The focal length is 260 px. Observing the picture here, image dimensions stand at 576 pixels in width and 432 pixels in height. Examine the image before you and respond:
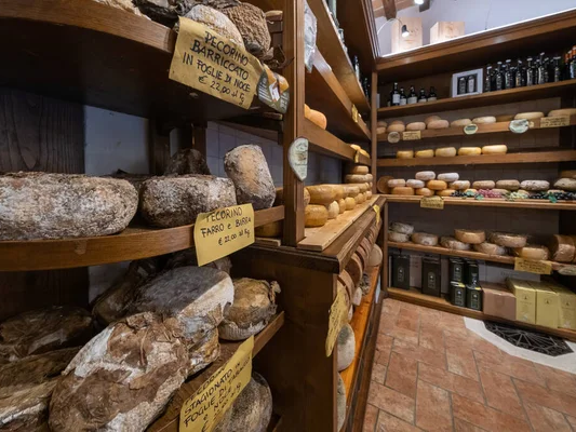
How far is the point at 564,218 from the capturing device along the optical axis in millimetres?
2293

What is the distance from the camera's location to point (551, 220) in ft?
7.82

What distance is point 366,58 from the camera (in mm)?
2324

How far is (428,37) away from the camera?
9.29ft

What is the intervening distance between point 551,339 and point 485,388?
1032mm

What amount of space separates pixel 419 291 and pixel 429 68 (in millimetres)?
2267

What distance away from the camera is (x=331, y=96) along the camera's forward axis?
1.18 meters

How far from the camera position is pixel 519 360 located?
1806 mm

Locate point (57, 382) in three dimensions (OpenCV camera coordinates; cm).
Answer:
(-33, 24, 36)

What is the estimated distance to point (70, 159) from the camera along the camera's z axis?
2.09 ft

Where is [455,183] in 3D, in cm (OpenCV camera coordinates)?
(154, -31, 241)

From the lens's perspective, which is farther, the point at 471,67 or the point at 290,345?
the point at 471,67

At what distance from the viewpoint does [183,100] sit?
646mm

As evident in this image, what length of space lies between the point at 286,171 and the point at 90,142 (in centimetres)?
54

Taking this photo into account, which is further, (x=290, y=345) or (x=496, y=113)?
(x=496, y=113)

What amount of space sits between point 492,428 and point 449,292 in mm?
1496

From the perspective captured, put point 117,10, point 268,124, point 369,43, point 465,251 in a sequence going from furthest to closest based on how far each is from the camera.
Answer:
point 465,251, point 369,43, point 268,124, point 117,10

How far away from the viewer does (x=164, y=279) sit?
1.77 ft

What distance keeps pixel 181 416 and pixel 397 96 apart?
10.1 ft

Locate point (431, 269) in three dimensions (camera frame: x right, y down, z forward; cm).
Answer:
(145, 54, 264)

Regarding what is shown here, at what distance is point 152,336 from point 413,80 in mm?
3339

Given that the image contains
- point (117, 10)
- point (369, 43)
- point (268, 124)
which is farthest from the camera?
point (369, 43)

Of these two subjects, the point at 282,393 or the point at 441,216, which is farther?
the point at 441,216
